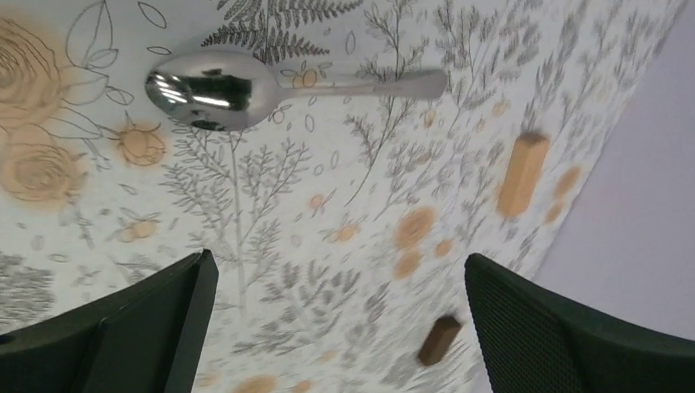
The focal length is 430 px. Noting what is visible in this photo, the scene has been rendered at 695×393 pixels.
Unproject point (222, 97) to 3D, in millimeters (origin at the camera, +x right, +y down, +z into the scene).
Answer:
(-54, -43, 185)

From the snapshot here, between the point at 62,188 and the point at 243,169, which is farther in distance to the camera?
the point at 243,169

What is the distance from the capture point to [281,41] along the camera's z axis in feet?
0.644

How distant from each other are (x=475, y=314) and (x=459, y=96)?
7.26 inches

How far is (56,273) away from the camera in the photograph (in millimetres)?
200

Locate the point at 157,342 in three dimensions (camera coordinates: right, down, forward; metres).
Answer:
(-0.046, 0.035, 0.103)

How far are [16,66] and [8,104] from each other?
1.5 cm

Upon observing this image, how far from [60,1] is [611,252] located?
1.625 ft

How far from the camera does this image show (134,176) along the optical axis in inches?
7.64

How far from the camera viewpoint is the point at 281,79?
0.681ft

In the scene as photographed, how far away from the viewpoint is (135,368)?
9.3 centimetres

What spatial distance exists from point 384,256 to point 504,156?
128mm

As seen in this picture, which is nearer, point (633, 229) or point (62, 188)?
point (62, 188)

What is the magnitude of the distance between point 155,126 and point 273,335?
0.634 feet

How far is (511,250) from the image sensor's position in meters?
0.464

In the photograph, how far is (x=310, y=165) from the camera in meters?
0.249

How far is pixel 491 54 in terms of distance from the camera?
0.277m

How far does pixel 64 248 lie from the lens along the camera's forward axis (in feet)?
0.641

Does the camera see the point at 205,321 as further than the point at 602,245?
No

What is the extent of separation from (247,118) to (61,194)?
8.6 cm

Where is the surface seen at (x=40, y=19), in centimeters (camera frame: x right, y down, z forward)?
(-10.5, -6.1, 14.5)

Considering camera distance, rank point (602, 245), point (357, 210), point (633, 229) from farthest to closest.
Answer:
point (602, 245), point (633, 229), point (357, 210)

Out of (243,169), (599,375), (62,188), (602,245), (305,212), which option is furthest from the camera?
(602,245)
